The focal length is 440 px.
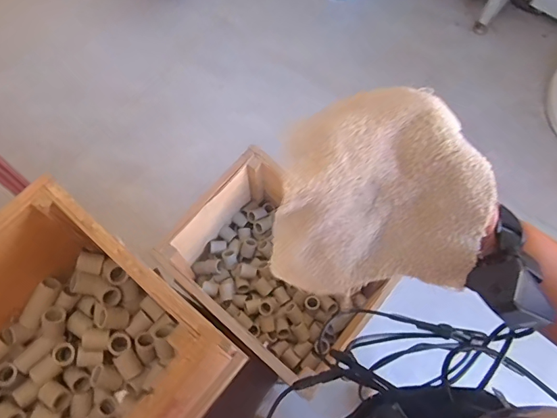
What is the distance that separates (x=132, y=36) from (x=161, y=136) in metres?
0.504

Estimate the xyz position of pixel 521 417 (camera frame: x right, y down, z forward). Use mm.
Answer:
(160, 137, 294)

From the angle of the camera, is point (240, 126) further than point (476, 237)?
Yes

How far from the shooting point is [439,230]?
320mm

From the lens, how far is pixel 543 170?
1701 millimetres

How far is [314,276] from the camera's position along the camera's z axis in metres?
0.323

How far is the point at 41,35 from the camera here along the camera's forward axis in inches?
78.11

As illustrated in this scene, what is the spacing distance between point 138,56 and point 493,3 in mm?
1454

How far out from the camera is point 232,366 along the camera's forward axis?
0.674 metres

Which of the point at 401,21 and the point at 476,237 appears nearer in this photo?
the point at 476,237

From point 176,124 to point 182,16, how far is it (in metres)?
0.472

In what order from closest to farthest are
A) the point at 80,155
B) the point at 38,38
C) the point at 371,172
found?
the point at 371,172, the point at 80,155, the point at 38,38

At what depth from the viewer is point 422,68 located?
1.656 meters

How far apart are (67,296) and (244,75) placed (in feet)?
4.076

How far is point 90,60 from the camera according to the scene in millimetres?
1840

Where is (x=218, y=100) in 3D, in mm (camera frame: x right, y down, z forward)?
(-230, -412, 1688)

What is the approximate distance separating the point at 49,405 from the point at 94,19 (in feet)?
5.858

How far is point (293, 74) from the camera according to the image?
5.525 ft

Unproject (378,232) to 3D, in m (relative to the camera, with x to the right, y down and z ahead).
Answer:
(0.073, 0.017, 0.326)

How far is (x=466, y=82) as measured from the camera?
1749mm

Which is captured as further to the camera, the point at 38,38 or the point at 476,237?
the point at 38,38

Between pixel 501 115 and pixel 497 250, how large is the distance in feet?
5.314

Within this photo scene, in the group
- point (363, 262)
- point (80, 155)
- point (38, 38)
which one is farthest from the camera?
point (38, 38)
